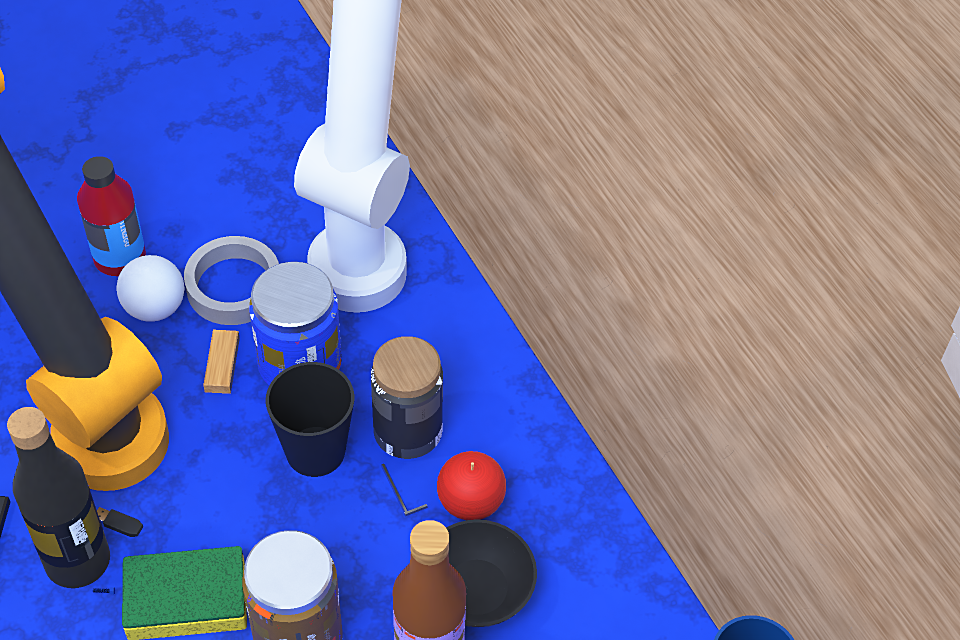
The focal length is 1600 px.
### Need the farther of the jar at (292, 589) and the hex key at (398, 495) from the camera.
hex key

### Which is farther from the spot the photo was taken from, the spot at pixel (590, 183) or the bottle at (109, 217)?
spot at pixel (590, 183)

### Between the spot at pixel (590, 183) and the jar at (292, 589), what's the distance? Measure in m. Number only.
1.45

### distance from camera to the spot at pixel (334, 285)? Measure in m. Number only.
1.61

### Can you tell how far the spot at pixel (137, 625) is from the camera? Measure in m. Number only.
1.39

